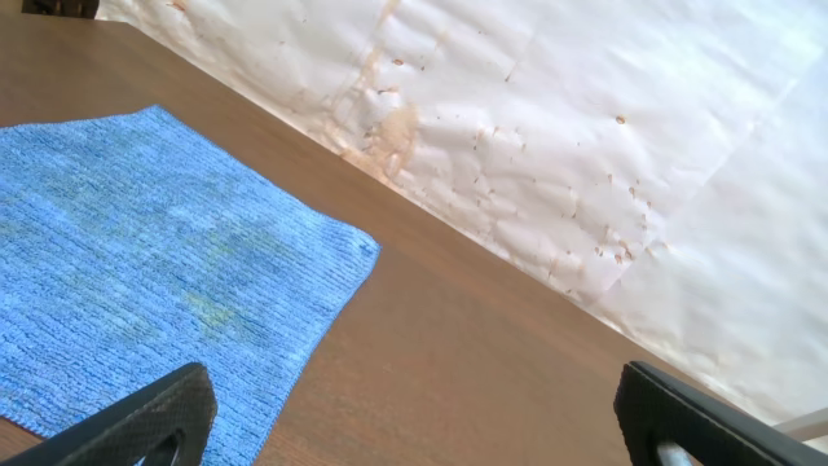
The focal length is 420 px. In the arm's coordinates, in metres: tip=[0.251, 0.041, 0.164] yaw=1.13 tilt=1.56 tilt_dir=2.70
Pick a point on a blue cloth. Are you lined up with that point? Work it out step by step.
Blue cloth: at (174, 267)
Where the gripper would land if lowered vertically: below the image
Error right in the image ≈ -0.115 m
Error up in the image ≈ 0.185 m
Image right, in the arm's axes = (cos(yaw), sin(yaw)) = (cos(1.13), sin(1.13)) = (0.427, 0.904)
Image up, in the arm's axes = (-sin(yaw), cos(yaw)) = (-0.904, 0.427)
Move = error right × image right + error up × image up = -0.115 × (0.427, 0.904) + 0.185 × (-0.904, 0.427) = (-0.216, -0.025) m
Target = tip + move = (0.251, 0.041) + (-0.216, -0.025) = (0.035, 0.016) m
Distance to move = √((-0.216)² + (-0.025)²) = 0.217 m
Lined up (within 0.02 m)? 0.217 ≥ 0.02, so no
